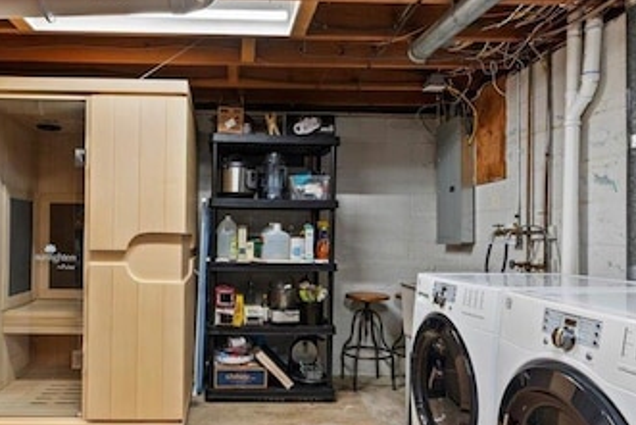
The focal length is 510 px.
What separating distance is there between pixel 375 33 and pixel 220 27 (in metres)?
0.82

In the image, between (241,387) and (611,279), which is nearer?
(611,279)

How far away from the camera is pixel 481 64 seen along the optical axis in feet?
10.9

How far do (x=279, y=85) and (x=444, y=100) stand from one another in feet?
4.25

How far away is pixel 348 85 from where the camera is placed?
12.1ft

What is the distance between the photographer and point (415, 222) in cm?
427

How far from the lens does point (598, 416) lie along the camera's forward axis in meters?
1.25

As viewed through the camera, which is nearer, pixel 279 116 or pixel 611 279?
pixel 611 279

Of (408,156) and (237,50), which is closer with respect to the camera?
(237,50)

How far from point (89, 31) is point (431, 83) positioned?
7.23 ft

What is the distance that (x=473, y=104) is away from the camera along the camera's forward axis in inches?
148

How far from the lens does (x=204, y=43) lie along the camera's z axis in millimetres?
2951

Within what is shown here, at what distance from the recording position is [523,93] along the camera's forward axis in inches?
126

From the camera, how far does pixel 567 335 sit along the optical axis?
140 centimetres

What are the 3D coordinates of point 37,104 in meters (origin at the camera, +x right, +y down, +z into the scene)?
(-1.60, -0.61, 2.69)

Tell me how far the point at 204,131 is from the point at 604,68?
262cm

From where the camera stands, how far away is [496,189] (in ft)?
11.4

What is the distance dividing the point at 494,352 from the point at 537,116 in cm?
179

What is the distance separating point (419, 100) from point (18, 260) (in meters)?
3.10

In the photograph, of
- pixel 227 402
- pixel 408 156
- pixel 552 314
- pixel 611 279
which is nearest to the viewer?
pixel 552 314

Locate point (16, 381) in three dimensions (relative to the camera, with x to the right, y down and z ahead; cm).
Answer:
(-197, 110, 300)

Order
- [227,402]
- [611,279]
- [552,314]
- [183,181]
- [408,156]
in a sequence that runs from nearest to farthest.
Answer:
[552,314], [611,279], [183,181], [227,402], [408,156]

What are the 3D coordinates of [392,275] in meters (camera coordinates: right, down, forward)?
(0.56, 0.52, 4.22)
